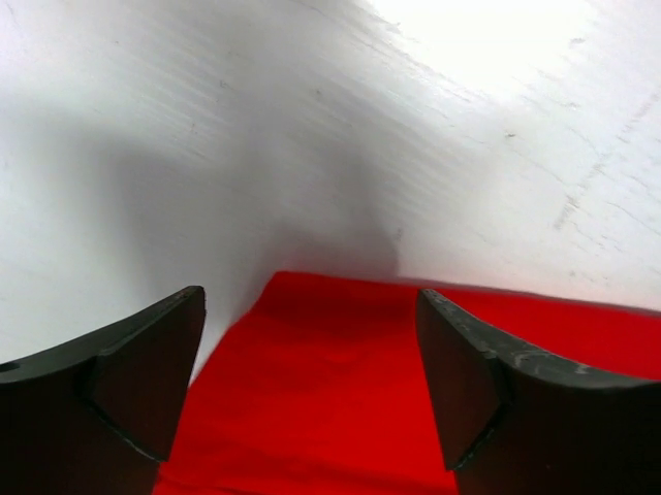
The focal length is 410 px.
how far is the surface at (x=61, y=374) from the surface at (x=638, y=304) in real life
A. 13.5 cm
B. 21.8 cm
B

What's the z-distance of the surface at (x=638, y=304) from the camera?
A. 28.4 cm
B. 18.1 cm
B

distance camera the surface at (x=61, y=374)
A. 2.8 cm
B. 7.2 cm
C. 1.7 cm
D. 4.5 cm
B

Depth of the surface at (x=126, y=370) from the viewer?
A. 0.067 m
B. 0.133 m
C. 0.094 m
C

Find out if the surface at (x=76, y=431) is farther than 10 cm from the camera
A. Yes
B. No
B

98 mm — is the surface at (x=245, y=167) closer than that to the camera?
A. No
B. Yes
A

